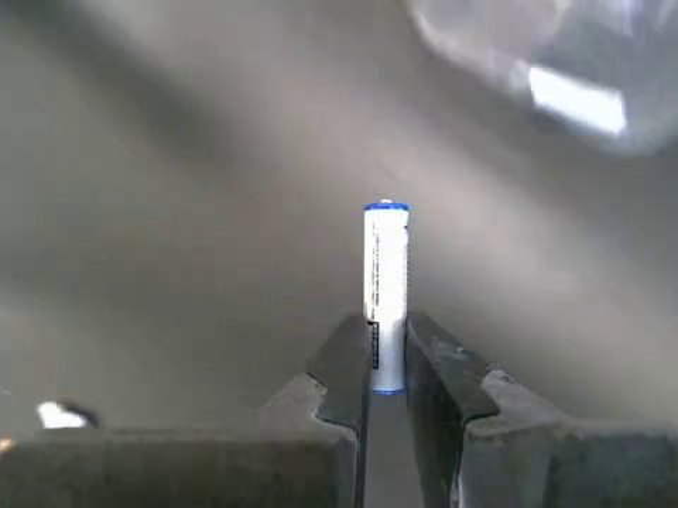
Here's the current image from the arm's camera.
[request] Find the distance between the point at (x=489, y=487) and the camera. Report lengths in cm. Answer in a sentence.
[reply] It's about 5.9 cm away.
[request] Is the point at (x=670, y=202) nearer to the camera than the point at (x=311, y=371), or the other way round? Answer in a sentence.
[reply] I'd say the point at (x=311, y=371).
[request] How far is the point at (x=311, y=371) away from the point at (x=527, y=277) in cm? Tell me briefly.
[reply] roughly 17.4 cm
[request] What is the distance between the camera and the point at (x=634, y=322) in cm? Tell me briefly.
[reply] 20.6 cm or so.
